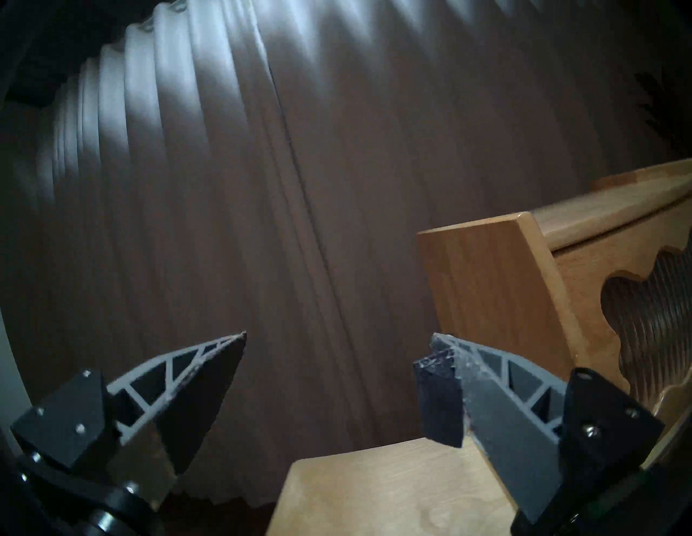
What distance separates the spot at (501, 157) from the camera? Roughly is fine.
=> Somewhere near 95 cm.
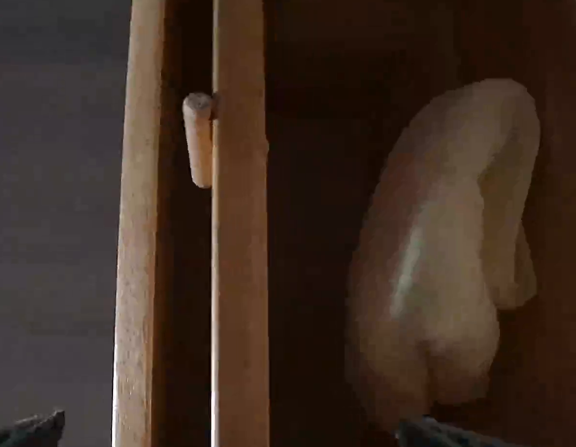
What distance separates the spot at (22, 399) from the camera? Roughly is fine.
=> Somewhere near 90 cm.
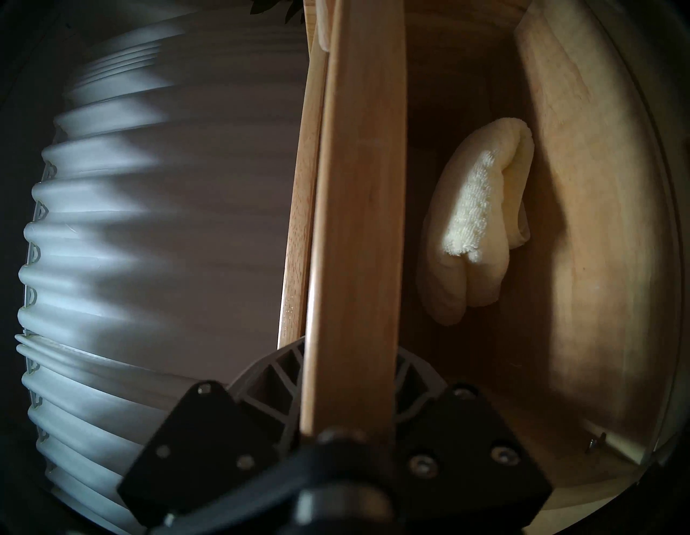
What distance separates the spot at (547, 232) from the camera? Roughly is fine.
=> Somewhere near 21 cm.
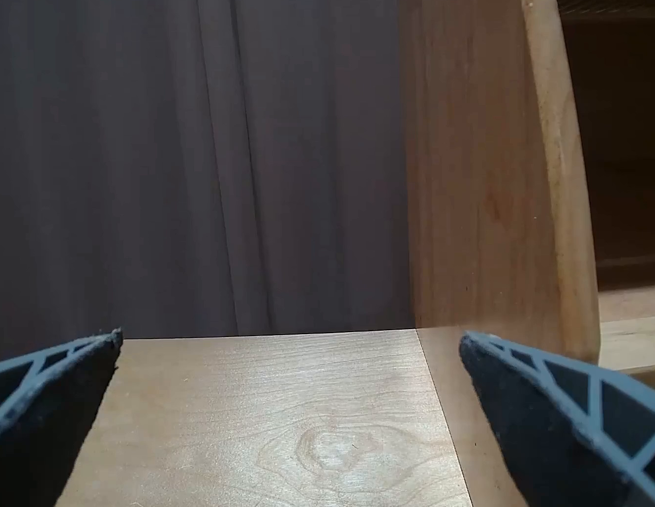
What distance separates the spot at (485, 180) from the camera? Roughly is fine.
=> Somewhere near 24 cm.
